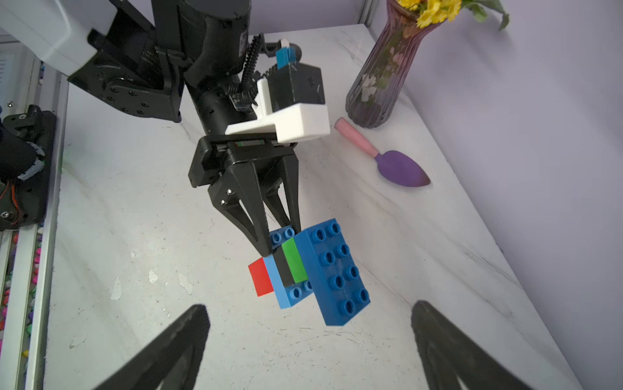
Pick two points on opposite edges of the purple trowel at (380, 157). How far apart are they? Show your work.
Actual span ~ 19.7 cm
Edge pixels: (340, 133), (426, 185)
Apparent span = sqrt((426 - 340)**2 + (185 - 133)**2) = 100 px
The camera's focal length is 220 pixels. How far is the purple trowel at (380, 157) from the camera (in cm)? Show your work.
Depth = focal length * actual span / apparent span = 220 * 19.7 / 100 = 43.3 cm
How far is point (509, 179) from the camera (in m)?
0.394
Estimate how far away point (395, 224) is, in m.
0.405
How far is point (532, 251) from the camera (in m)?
0.385
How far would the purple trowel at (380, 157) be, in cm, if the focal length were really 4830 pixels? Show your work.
Depth = focal length * actual span / apparent span = 4830 * 19.7 / 100 = 951.5 cm
